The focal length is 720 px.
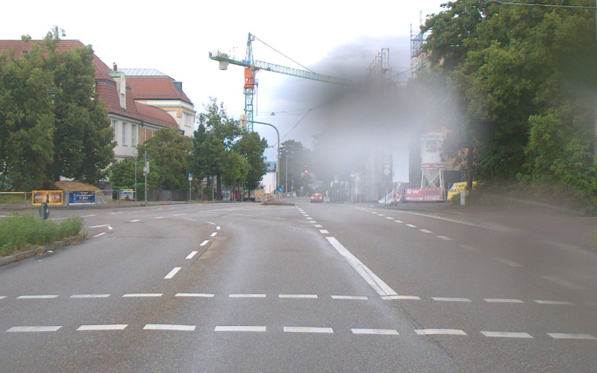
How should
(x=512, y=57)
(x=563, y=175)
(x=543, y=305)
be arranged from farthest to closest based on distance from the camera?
(x=512, y=57) → (x=563, y=175) → (x=543, y=305)

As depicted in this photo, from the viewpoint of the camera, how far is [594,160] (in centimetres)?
3356

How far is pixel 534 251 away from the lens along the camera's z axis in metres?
17.5

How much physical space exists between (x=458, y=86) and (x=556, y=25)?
594 centimetres

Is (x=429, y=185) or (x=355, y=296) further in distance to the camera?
(x=429, y=185)

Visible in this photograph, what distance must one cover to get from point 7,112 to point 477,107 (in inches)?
1221

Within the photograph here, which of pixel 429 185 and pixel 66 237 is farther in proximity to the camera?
pixel 429 185

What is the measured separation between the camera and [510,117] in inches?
1592

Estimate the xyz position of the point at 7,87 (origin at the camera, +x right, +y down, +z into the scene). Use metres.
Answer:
(-20.46, -6.61, 50.74)

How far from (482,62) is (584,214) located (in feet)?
46.9

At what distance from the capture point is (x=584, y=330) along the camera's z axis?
7.85 m

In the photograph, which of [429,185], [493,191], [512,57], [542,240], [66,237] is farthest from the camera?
[429,185]

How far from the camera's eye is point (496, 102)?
37.8 metres

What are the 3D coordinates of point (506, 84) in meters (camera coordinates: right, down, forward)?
(10.84, -5.03, 37.65)

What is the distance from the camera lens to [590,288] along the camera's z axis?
11178 millimetres

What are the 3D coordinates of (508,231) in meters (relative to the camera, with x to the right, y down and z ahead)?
(6.85, 1.40, 23.72)

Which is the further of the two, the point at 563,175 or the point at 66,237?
the point at 563,175

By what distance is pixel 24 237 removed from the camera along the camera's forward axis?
15.3 meters

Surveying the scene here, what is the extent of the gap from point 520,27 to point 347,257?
93.2 ft

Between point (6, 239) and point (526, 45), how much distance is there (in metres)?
31.1

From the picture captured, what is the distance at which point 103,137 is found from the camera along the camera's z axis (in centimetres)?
5923

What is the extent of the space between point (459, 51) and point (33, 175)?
1365 inches

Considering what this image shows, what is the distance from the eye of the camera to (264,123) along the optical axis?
178 feet
